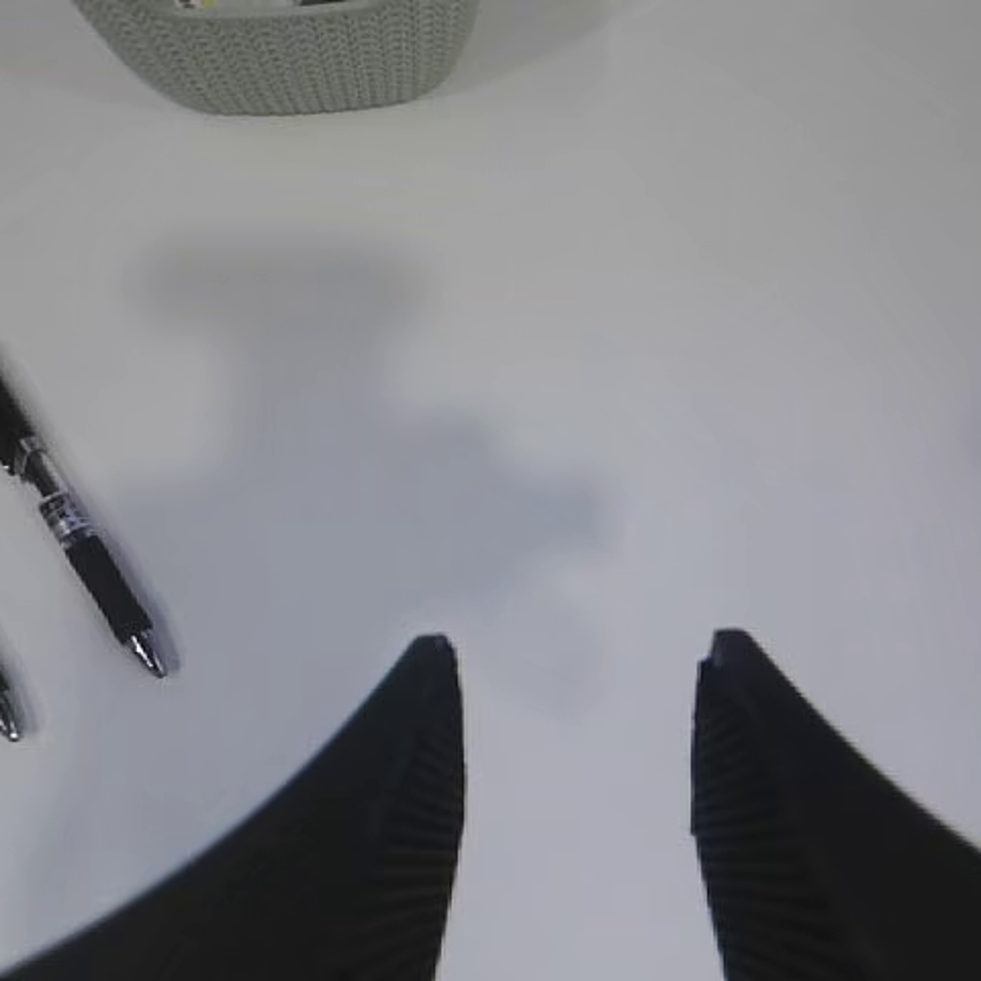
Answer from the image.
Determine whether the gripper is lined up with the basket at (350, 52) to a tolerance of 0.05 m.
Nope.
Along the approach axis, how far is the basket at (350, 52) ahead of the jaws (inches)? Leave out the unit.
11.2
